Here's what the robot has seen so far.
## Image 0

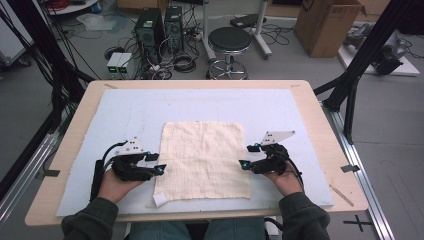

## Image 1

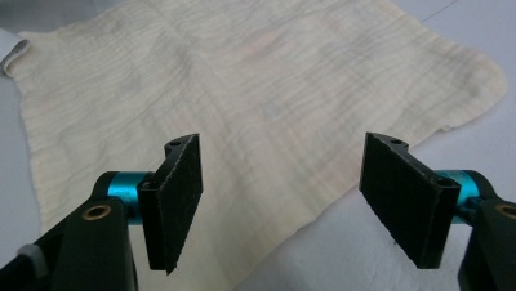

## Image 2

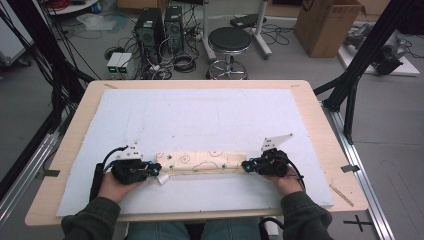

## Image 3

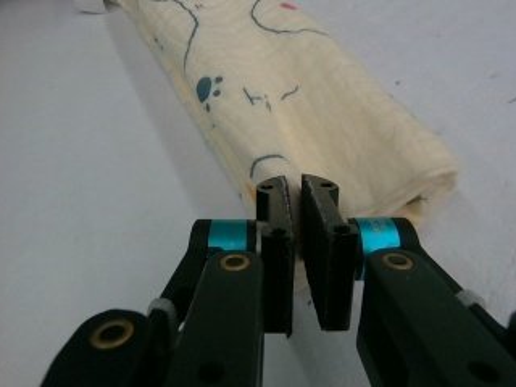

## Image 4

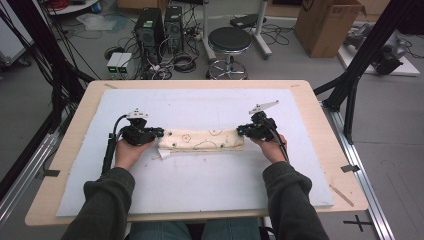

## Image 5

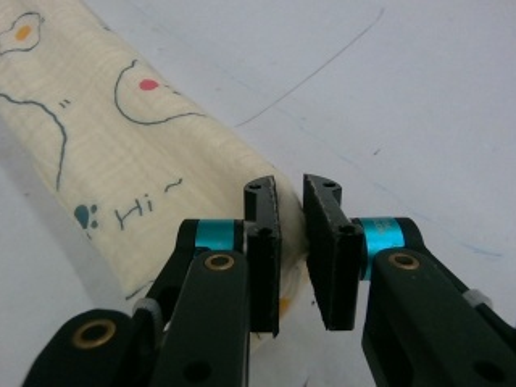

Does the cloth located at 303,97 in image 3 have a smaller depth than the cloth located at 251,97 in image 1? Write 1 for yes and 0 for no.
1
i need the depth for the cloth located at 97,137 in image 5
0.143 metres.
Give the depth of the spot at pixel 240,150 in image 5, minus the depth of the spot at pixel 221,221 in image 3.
0.037 metres.
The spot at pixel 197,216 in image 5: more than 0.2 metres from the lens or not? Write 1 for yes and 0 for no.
0
